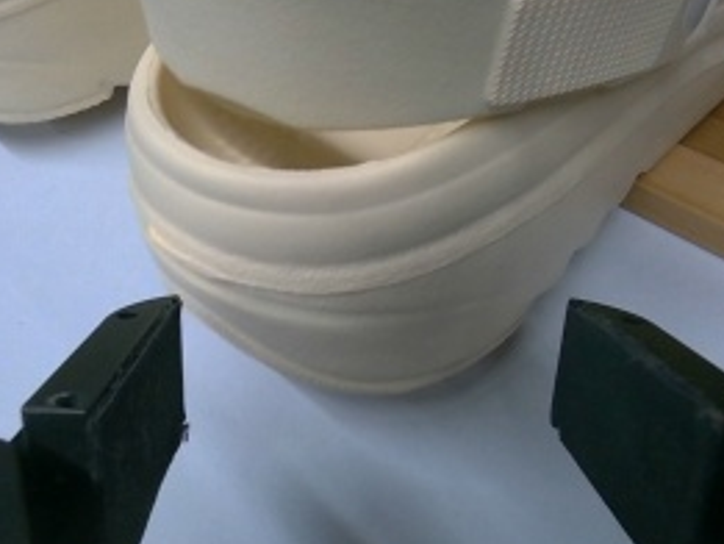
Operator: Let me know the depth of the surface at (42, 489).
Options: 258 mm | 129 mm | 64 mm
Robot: 64 mm
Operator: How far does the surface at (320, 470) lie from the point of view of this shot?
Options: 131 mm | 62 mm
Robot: 131 mm
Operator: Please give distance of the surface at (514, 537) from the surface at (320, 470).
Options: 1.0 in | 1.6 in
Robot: 1.6 in
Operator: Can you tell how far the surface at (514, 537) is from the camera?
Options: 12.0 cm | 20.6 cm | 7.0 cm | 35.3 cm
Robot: 12.0 cm
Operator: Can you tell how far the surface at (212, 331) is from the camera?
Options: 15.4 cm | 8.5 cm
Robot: 15.4 cm
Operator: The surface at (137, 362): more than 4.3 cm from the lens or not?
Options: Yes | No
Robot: Yes
